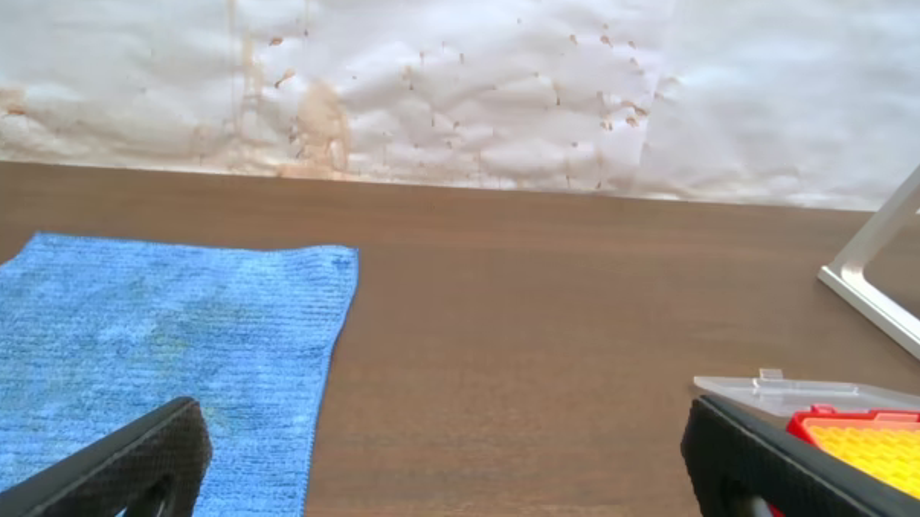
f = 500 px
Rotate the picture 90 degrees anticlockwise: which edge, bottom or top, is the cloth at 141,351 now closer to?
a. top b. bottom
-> b.
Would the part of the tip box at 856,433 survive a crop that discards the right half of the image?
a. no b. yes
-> a.
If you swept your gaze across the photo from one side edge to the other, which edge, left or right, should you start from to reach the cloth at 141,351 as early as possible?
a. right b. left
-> b.
